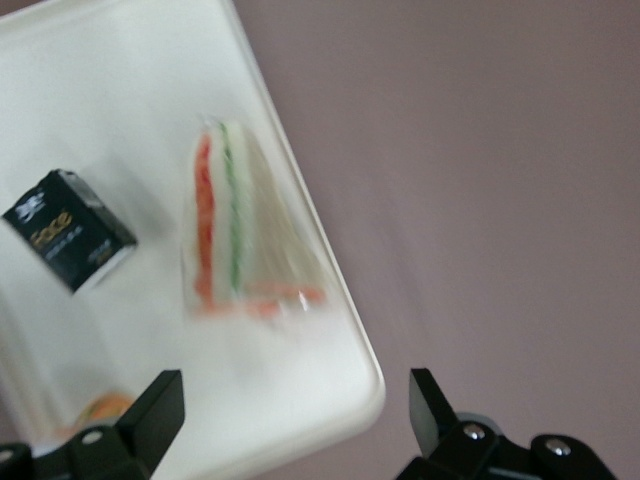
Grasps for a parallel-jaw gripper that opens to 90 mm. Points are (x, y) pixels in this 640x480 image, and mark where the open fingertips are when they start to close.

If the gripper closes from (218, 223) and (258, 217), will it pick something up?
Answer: No

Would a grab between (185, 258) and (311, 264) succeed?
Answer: Yes

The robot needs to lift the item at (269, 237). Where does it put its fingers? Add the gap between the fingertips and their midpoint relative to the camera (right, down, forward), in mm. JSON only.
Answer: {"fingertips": [[185, 219], [298, 221]], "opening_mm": 79, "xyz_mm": [-57, -14, 270]}

